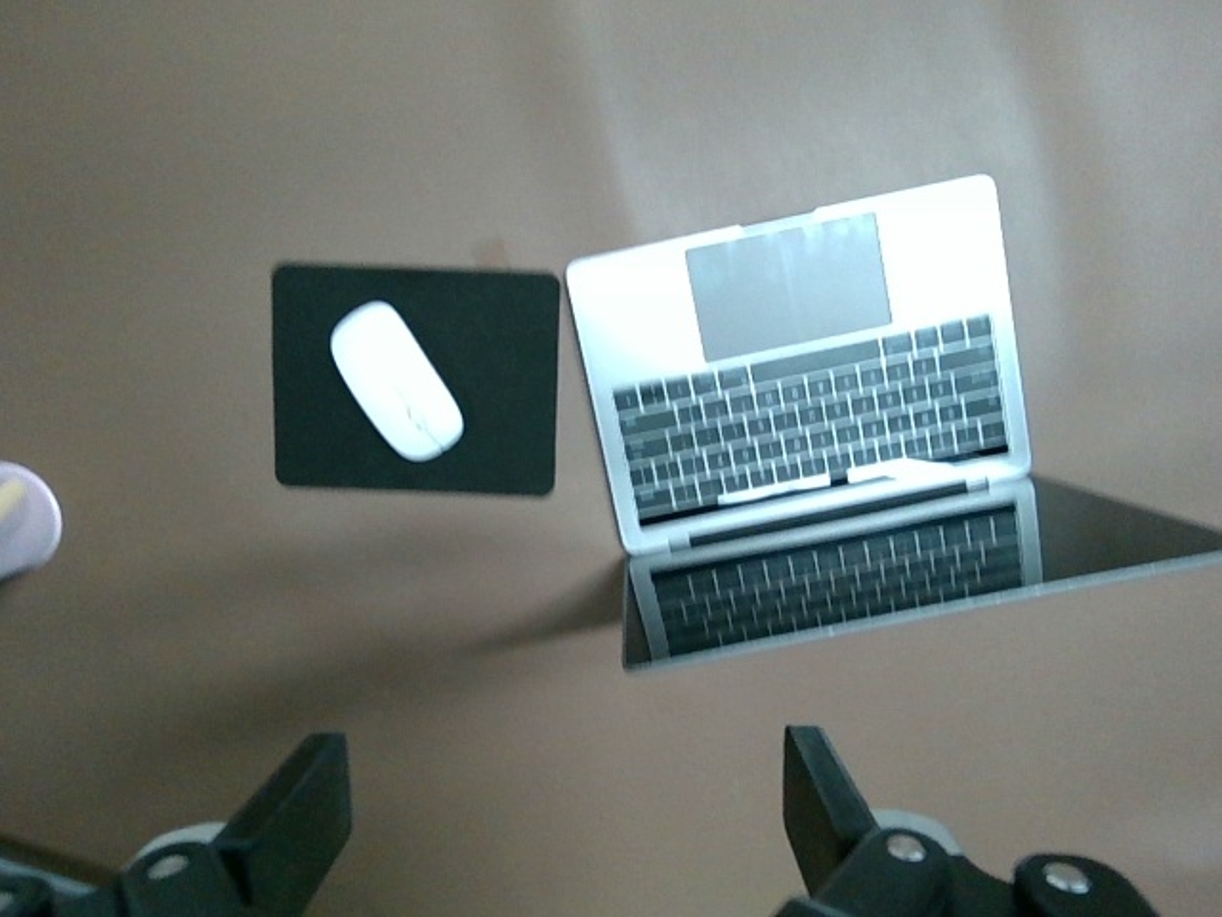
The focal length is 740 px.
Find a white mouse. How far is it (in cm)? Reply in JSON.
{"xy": [396, 386], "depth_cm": 51.0}
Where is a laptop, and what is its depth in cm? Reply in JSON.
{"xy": [804, 371], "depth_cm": 52.3}
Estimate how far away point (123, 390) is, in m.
0.53
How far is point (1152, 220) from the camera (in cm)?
51.1
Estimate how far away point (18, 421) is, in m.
0.54
